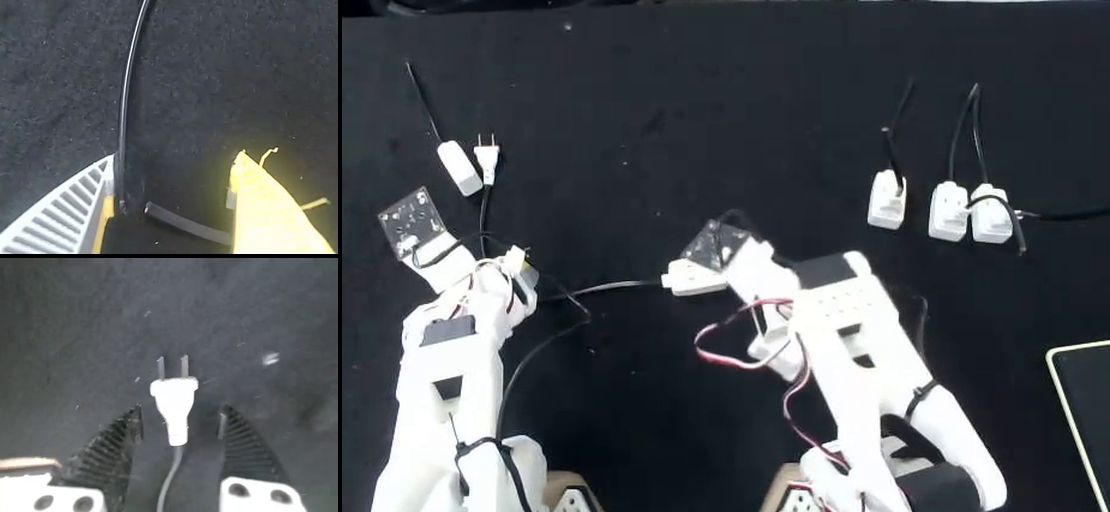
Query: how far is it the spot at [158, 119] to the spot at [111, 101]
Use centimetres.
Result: 2.0 centimetres
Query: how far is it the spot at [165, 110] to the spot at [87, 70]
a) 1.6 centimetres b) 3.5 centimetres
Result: b
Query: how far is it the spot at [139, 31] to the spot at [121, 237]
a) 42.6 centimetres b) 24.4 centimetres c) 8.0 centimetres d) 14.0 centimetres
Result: c
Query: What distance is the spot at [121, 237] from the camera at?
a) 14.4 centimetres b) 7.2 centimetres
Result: a
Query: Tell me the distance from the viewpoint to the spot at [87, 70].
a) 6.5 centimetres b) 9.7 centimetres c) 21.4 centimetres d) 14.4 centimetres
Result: d
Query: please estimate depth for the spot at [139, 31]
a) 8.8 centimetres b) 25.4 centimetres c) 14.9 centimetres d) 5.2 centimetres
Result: c
